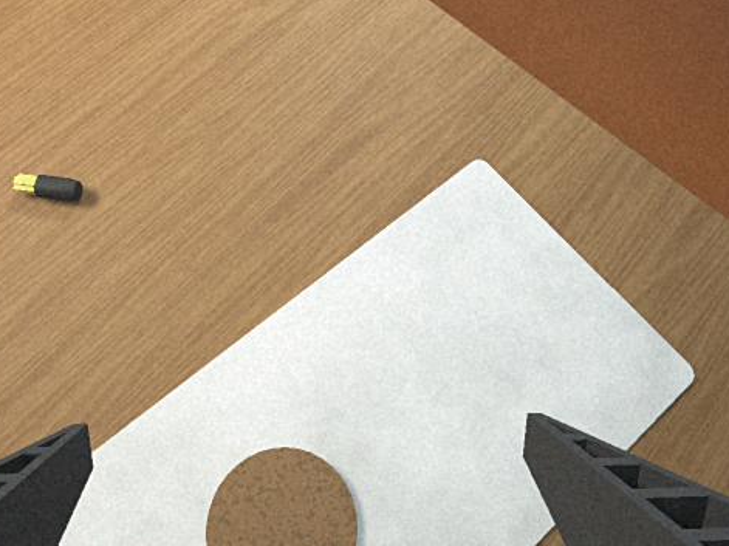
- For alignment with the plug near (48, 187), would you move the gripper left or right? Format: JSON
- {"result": "left"}
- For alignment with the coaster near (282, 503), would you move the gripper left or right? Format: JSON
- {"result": "left"}
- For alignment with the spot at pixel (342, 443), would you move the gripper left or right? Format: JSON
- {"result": "right"}
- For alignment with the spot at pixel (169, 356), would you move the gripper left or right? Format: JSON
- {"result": "left"}
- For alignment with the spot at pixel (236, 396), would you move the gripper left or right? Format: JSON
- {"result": "left"}
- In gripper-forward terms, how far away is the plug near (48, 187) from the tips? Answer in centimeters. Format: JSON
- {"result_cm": 25.4}
